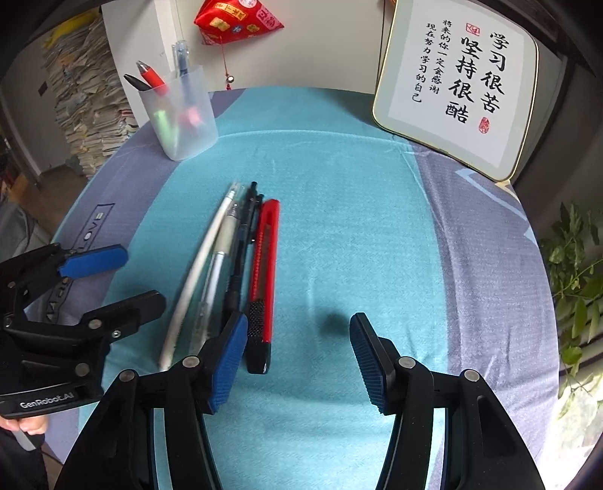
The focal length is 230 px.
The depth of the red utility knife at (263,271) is fourteen centimetres.
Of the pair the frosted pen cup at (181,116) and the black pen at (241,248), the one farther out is the frosted pen cup.
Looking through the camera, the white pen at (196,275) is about fourteen centimetres away.
